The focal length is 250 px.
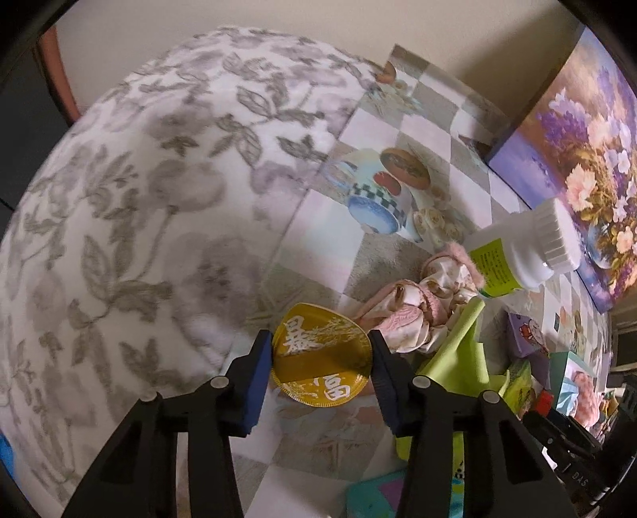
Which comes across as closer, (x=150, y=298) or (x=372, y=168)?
(x=150, y=298)

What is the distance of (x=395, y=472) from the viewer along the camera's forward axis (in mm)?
129

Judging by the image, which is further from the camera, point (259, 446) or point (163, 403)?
point (259, 446)

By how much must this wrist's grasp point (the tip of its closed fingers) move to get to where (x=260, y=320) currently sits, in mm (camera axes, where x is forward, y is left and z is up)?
(10, 33, 7)

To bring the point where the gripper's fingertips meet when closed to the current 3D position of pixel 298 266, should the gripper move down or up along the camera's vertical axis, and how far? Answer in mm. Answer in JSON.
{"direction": "up", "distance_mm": 39}

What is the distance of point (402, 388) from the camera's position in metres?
0.071

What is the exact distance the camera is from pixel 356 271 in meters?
0.161

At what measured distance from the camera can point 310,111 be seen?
19.2cm

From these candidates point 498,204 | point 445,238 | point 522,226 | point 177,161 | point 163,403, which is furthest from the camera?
point 498,204

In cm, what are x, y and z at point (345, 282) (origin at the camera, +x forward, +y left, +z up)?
(15.8, -1.8, -0.6)

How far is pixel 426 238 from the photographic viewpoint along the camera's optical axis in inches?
7.19

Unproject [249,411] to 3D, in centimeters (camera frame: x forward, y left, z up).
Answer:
(6.6, 2.1, -4.3)

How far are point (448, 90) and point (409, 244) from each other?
244 mm

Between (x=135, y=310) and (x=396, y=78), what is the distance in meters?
0.370

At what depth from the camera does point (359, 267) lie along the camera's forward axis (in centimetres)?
16.2

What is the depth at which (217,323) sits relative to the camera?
13.4cm

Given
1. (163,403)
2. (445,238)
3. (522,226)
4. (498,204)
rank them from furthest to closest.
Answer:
(498,204), (445,238), (522,226), (163,403)

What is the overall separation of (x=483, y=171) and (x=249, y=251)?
0.289 m

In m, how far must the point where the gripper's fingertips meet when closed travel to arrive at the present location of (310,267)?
0.046

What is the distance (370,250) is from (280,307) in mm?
73

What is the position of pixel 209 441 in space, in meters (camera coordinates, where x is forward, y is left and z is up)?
(0.048, 0.028, -0.043)

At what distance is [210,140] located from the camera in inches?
6.40

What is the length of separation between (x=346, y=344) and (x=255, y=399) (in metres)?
0.044

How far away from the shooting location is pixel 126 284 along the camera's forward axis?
0.124 metres

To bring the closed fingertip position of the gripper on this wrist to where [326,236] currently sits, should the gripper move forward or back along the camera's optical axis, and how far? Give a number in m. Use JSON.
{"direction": "forward", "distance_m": 0.032}

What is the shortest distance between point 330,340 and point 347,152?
157 mm

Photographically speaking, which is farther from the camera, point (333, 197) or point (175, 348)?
point (333, 197)
